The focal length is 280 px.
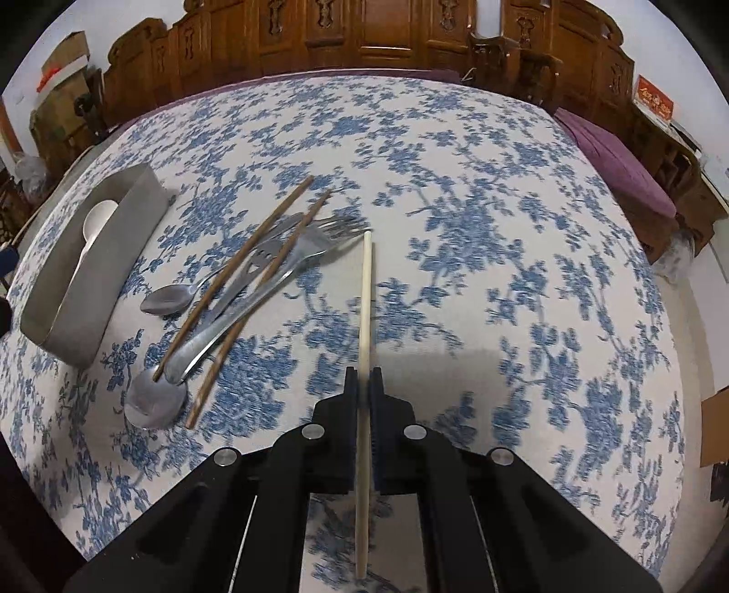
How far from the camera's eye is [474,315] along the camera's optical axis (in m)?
0.17

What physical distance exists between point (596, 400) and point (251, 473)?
0.655ft

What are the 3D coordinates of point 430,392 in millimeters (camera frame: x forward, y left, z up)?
(144, -37, -46)

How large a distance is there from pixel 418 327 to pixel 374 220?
92mm

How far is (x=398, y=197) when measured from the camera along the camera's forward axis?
219mm

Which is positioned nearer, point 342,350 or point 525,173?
point 342,350

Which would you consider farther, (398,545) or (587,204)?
(587,204)

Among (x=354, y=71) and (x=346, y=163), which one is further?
(x=354, y=71)

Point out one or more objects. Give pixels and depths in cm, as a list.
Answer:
- pale chopstick [366,297]: 16.6 cm

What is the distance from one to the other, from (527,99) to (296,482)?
0.92 meters

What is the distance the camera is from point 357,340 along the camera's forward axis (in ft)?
0.52

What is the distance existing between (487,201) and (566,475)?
0.727 ft

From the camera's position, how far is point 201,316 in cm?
17.0

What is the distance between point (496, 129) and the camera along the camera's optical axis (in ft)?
0.98

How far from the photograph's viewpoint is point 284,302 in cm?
17.3

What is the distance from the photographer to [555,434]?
0.411ft

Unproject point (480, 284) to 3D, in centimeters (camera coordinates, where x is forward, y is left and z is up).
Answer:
(17.6, -7.9, 1.6)

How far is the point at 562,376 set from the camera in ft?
0.47
